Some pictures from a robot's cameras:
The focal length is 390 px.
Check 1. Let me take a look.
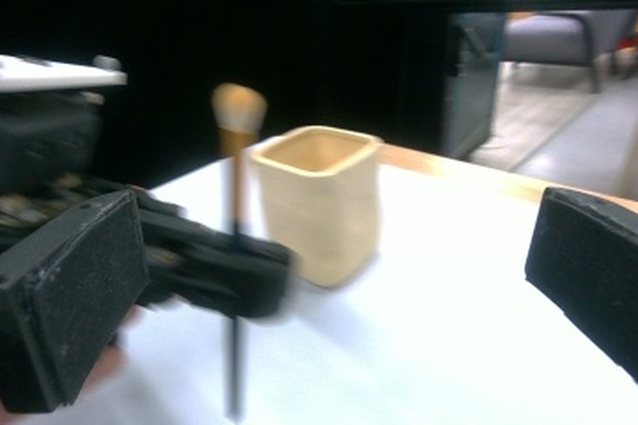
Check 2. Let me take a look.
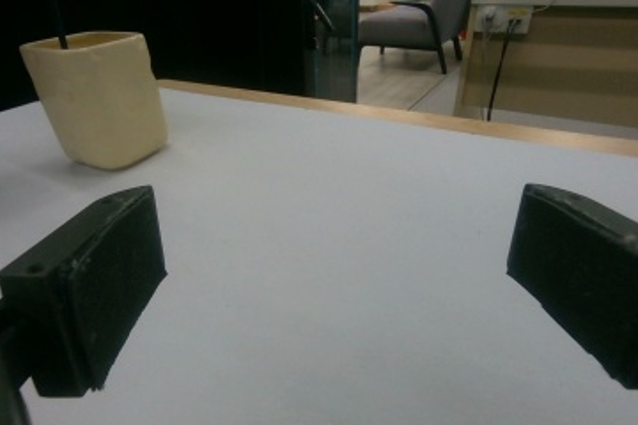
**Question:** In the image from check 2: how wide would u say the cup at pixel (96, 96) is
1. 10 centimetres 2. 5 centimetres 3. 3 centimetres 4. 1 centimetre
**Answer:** 1.

